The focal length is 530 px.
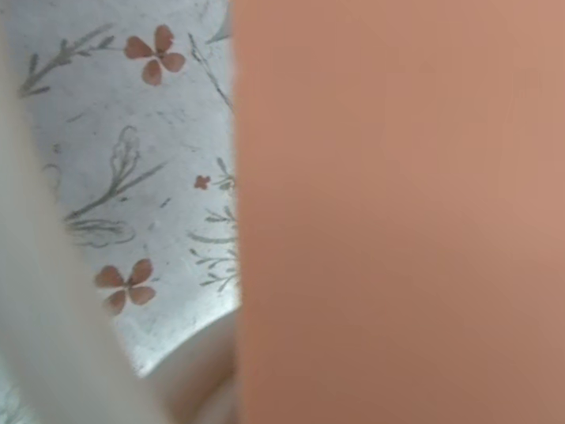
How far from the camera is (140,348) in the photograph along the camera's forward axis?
146 millimetres

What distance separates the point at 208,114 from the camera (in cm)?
13.5

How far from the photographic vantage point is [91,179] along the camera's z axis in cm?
13.0

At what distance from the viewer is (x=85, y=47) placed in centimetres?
12.2

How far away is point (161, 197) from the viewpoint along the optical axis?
0.449ft

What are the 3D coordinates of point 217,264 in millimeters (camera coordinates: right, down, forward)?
(-15, 13, 147)

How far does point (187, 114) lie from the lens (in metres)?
0.133

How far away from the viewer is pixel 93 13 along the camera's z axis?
121mm

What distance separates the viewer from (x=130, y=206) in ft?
0.443

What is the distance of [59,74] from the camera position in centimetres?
12.2
